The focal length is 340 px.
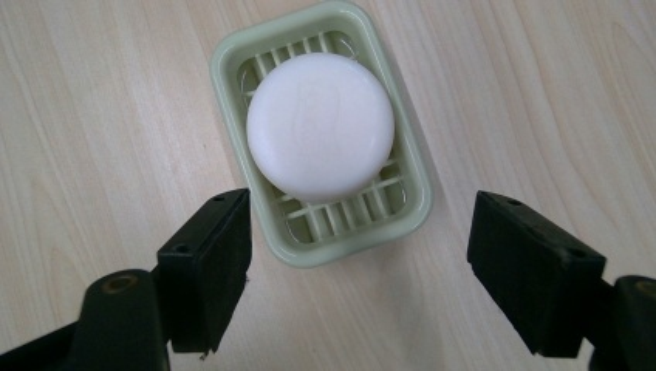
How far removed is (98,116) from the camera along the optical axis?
19.7 centimetres

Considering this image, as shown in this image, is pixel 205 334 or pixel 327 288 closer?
pixel 205 334

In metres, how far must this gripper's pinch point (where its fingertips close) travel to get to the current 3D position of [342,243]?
0.055

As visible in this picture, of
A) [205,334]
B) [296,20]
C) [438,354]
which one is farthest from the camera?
[438,354]

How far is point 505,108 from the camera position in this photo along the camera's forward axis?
7.75 inches

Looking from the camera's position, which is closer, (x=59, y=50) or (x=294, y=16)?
(x=294, y=16)

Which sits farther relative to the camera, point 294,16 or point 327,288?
point 327,288

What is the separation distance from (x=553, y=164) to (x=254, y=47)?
0.180 metres

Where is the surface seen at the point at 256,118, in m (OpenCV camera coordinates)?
(-0.030, -0.029, 0.143)

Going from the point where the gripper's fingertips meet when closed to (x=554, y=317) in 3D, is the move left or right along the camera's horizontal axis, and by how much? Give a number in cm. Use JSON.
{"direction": "right", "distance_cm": 3.8}

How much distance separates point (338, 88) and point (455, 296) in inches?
5.33

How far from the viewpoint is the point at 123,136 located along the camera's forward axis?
0.645 feet

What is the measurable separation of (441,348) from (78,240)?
0.219m

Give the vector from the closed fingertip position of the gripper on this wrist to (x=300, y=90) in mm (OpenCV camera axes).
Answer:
(-20, -46, 29)

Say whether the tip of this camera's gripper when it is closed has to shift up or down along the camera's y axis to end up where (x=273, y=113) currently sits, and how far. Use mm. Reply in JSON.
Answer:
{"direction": "up", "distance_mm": 37}

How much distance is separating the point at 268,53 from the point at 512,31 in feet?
0.474

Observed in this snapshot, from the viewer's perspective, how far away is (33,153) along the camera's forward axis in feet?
0.644

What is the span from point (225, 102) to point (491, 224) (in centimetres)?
13.0

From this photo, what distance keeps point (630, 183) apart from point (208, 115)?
0.820 feet

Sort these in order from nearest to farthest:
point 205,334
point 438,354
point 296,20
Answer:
point 205,334 < point 296,20 < point 438,354

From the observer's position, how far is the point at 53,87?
0.649 feet

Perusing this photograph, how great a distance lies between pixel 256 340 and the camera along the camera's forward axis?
0.630ft

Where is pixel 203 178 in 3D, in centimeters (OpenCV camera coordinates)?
(-7.2, -0.4, 19.6)

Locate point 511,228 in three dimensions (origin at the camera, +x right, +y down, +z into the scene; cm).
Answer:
(4.4, 1.0, 8.1)

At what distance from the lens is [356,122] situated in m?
0.142

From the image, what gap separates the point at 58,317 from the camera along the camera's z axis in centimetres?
19.2

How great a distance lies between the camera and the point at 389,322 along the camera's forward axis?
19.2 cm
